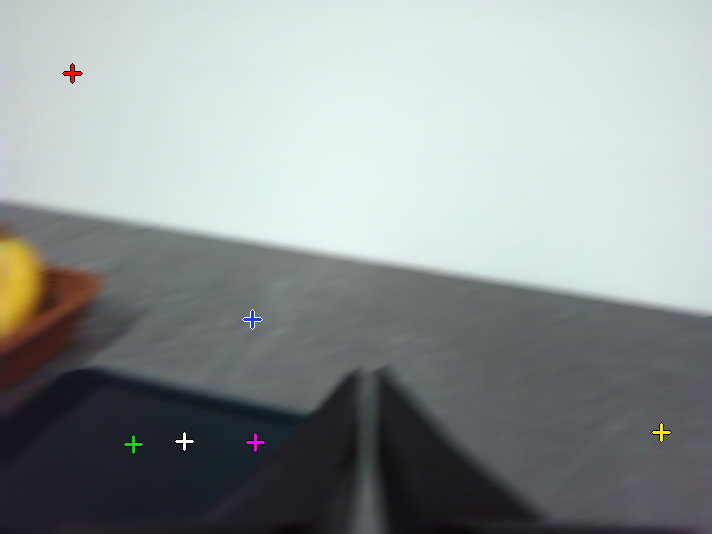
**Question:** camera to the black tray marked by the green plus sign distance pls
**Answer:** 40.8 centimetres

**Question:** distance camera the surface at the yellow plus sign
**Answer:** 47.3 centimetres

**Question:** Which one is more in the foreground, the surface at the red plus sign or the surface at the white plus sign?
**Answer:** The surface at the white plus sign

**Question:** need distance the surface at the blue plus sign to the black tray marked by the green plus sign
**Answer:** 21.3 centimetres

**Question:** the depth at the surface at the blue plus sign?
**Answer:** 59.9 centimetres

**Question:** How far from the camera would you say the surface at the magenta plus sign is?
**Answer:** 42.0 centimetres

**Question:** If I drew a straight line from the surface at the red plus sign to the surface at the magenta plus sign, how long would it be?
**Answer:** 65.3 centimetres

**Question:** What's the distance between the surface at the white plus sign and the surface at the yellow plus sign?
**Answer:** 43.1 centimetres

